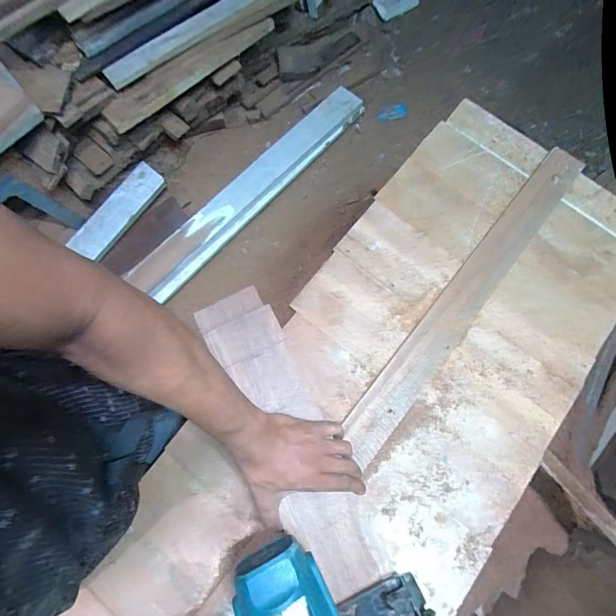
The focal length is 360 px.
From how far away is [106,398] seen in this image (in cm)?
45.1

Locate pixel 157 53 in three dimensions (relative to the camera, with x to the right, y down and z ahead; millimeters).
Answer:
(-553, -936, 1331)

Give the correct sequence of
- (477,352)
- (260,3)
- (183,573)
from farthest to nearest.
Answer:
1. (260,3)
2. (477,352)
3. (183,573)

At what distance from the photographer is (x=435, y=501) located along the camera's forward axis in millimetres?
534

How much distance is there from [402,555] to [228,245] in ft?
3.855

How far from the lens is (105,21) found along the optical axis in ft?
4.250

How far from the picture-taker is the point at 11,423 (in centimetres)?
26.1

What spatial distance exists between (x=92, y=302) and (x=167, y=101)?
1.338m

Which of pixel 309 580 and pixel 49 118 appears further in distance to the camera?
pixel 49 118

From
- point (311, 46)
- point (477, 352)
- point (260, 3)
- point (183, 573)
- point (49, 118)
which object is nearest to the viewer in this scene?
point (183, 573)

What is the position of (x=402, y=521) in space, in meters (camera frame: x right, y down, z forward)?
(0.138, 0.311, 0.527)

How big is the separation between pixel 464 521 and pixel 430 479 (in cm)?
7.2

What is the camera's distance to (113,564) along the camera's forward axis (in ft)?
1.646

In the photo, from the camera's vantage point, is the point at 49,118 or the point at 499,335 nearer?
the point at 499,335

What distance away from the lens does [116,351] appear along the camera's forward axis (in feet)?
0.963

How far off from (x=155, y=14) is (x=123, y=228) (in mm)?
769

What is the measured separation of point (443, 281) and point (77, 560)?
1.962 ft

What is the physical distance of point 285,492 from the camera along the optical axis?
1.447 feet

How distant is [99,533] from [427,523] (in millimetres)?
427

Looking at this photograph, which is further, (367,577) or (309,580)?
(367,577)

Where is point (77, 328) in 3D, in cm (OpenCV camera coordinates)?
(-17.1, 1.5, 26.8)

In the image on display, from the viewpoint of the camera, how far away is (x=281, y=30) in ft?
5.487

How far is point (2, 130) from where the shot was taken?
1099mm
